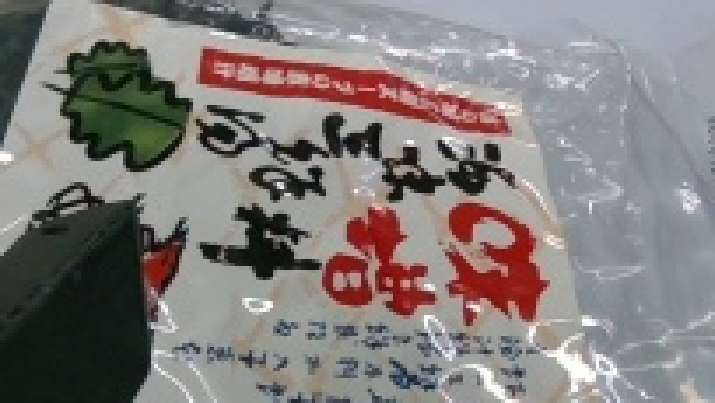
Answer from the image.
the surface at (488, 257) depth value	17 cm
the surface at (373, 282) depth value	16 cm
further back: the surface at (113, 145) or the surface at (271, 19)	The surface at (271, 19)
measured distance the surface at (106, 33) to the surface at (373, 282)	9 cm
